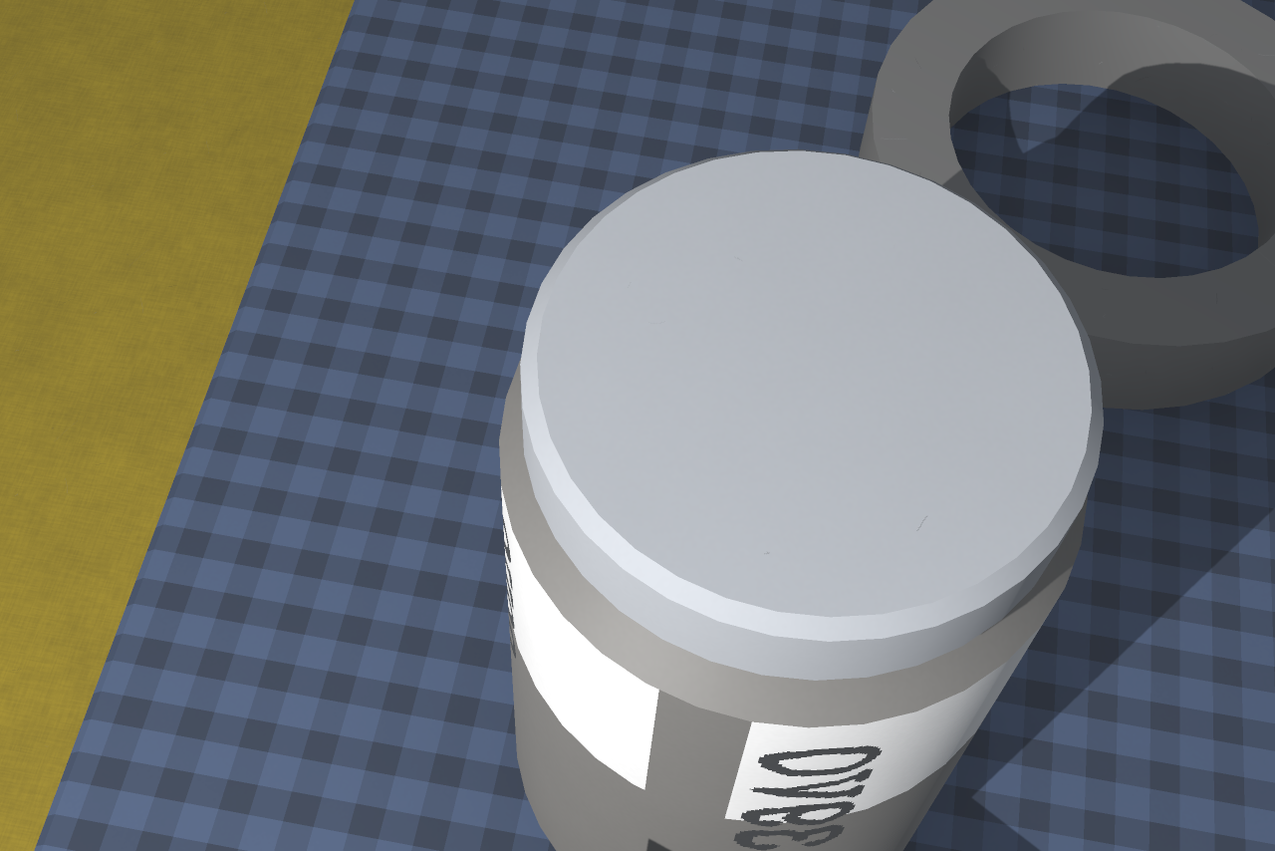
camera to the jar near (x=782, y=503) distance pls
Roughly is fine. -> 18 cm
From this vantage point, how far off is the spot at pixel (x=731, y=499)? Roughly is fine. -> 18 cm
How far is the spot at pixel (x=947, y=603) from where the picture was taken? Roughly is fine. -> 18 cm
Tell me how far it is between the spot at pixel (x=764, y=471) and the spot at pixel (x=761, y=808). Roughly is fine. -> 6 cm
